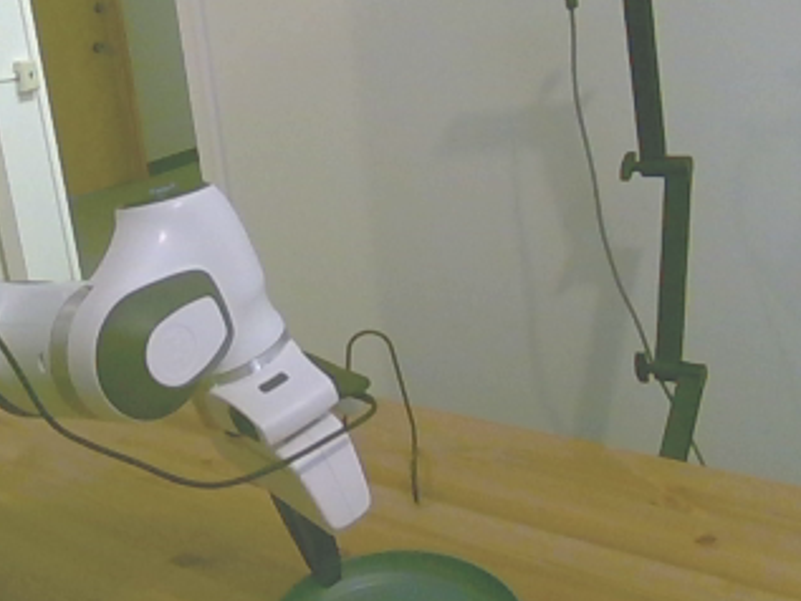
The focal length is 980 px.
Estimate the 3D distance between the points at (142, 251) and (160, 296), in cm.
4.0
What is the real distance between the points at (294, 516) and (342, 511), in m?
0.101
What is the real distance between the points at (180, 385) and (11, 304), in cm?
14.4
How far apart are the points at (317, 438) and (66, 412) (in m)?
0.170
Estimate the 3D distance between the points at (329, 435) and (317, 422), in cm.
1.3
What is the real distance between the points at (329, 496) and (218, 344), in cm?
13.1
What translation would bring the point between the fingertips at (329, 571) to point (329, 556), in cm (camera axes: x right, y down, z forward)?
-0.1, -1.7, -1.6
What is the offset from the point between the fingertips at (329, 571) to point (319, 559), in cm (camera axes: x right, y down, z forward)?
-0.9, -1.7, -2.1
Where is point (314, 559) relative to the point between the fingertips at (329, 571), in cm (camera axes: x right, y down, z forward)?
-1.3, -1.8, -2.3
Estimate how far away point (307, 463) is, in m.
0.664
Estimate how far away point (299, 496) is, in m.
0.702
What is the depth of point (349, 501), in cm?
67.6
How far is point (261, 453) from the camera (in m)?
0.739
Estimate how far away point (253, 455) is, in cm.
75.6
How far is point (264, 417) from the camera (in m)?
0.666
